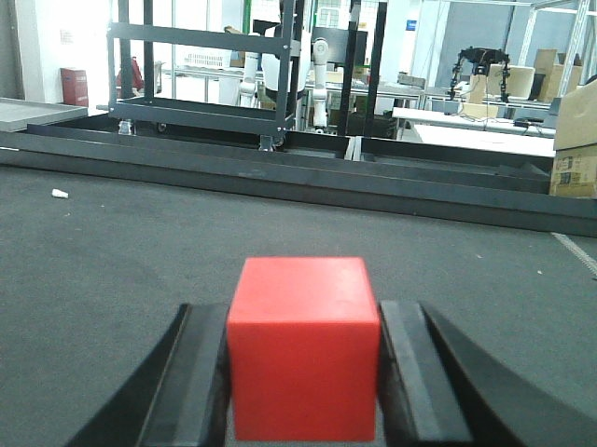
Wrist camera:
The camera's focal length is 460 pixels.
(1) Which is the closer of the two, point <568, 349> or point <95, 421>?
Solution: Point <95, 421>
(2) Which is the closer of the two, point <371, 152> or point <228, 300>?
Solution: Point <228, 300>
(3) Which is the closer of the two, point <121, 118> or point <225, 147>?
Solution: Point <225, 147>
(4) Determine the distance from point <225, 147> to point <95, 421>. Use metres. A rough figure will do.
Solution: About 1.2 metres
